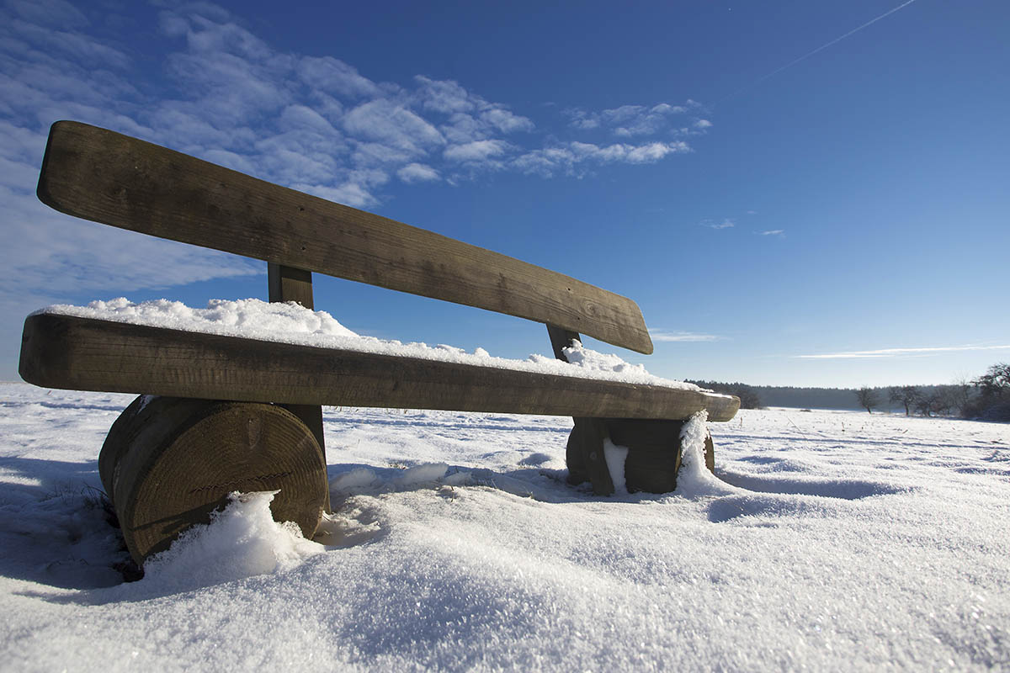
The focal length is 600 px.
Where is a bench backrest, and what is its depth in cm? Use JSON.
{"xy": [311, 232], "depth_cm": 149.0}
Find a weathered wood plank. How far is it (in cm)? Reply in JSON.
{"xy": [318, 374], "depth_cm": 109.4}
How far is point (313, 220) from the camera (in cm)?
149.6
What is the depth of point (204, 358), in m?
0.989
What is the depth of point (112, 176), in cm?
121.0
